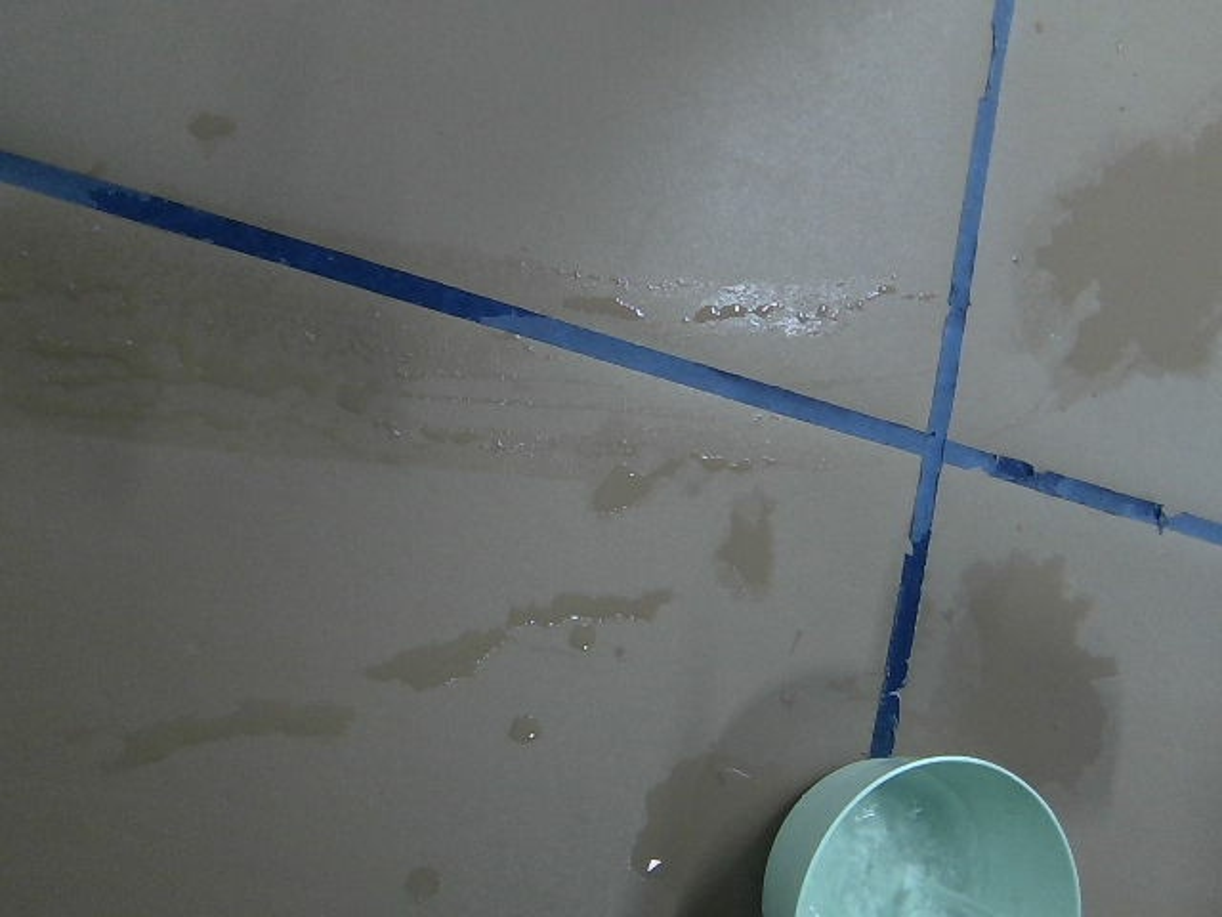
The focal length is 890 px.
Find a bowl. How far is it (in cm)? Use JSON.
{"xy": [927, 849], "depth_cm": 34.9}
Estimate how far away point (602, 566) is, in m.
0.324
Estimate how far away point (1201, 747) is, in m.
0.402
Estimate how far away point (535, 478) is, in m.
0.319
